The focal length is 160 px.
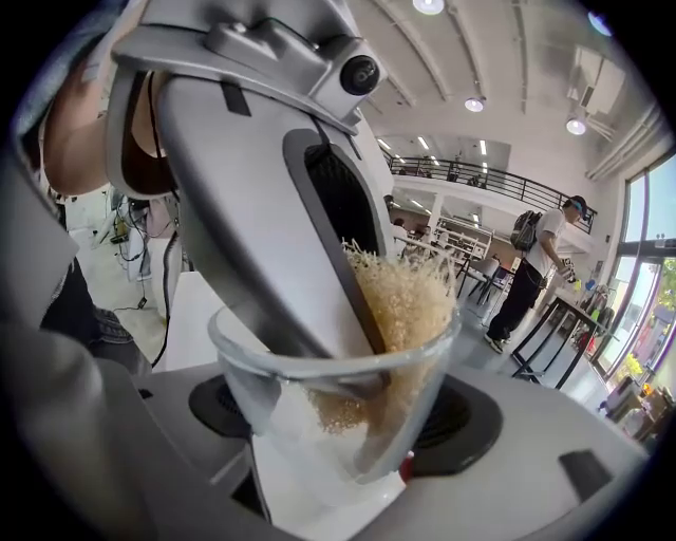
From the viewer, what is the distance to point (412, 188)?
520.6cm

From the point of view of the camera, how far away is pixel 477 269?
1933 millimetres

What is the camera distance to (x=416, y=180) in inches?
197.46

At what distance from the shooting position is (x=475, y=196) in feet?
12.299

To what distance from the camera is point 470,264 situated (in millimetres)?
2000

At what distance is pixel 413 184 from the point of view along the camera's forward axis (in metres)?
5.141
